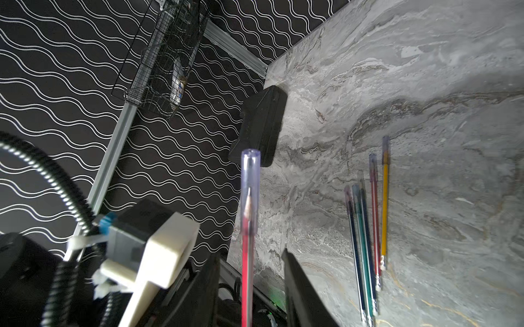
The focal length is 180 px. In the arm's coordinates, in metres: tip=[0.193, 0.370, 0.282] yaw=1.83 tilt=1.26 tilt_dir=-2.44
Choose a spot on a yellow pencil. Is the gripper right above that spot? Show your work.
Yellow pencil: at (386, 138)
Going straight down, the gripper lands at: (426, 279)
Offset right in the image ≈ 0.026 m (as if seen from straight overhead; perspective puts the point's pixel left of the landing spot)
Offset up in the image ≈ 0.190 m
Image right, in the arm's axes = (cos(yaw), sin(yaw)) = (cos(1.83), sin(1.83)) = (-0.256, 0.967)
Image up, in the arm's axes = (-sin(yaw), cos(yaw)) = (-0.967, -0.256)
Move = offset right · image right + offset up · image up = 0.026 · (-0.256, 0.967) + 0.190 · (-0.967, -0.256) = (-0.190, -0.023) m
Goal = tip + move = (0.193, 0.370) + (-0.190, -0.023) = (0.003, 0.347) m
Length of the move = √((-0.190)² + (-0.023)²) = 0.191 m
Lined up (within 0.02 m)? 0.191 ≥ 0.02, so no
